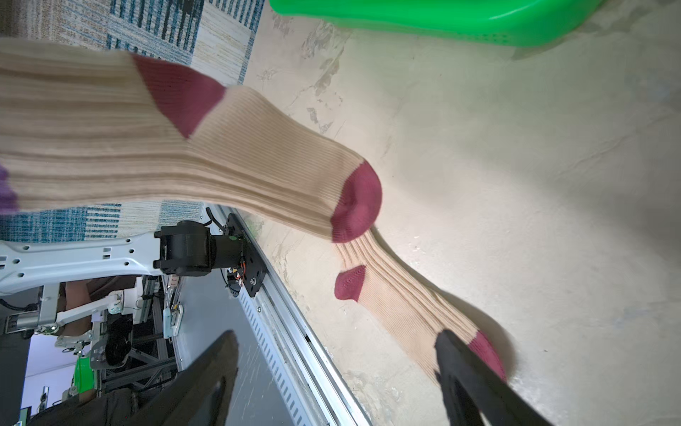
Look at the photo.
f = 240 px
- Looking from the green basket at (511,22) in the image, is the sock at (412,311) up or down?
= down
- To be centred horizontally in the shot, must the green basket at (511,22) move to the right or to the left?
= left
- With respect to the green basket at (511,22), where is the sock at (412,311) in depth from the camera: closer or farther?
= farther
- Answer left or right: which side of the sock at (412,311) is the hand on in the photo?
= left
